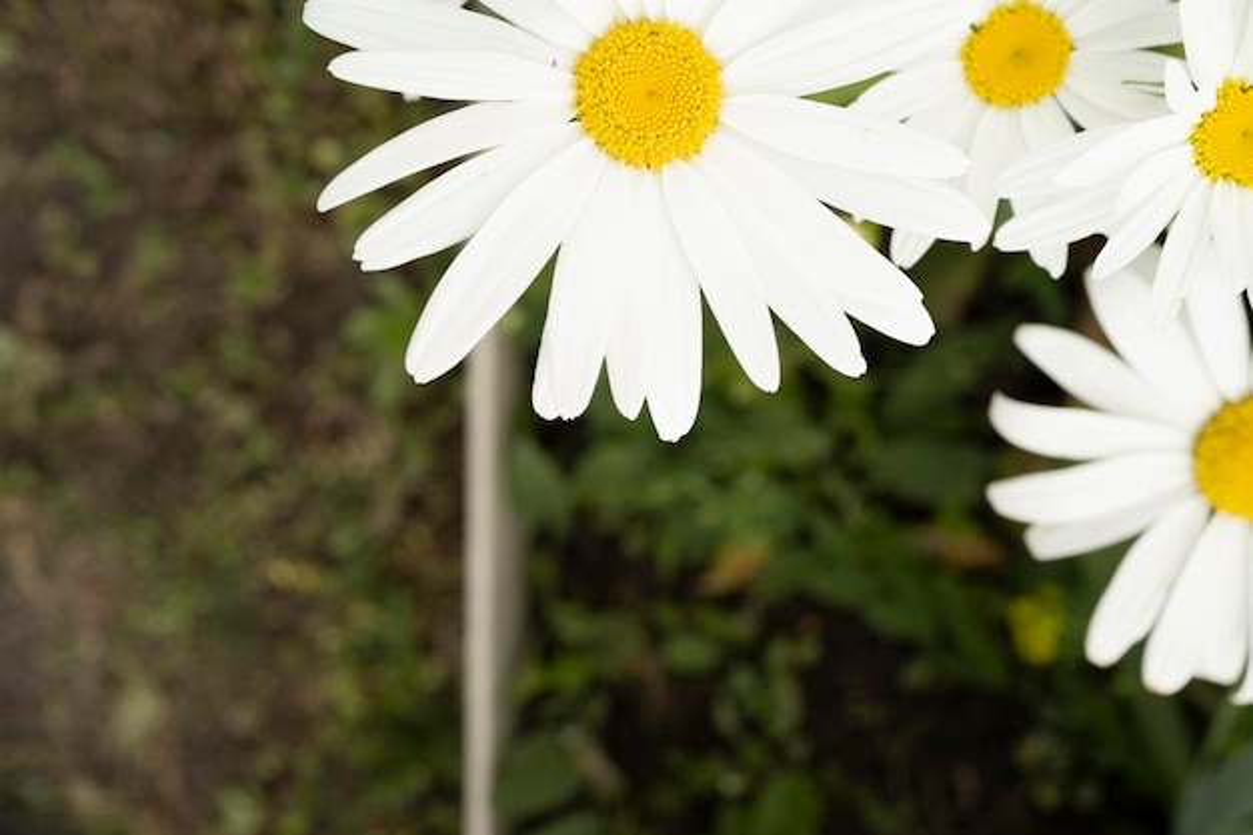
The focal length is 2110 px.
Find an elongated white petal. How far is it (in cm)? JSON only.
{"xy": [669, 323], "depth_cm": 32.8}
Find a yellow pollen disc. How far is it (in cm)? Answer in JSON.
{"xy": [649, 93], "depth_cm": 31.9}
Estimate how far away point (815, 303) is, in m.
0.321
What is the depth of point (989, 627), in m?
0.475
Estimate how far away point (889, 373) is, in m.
0.475
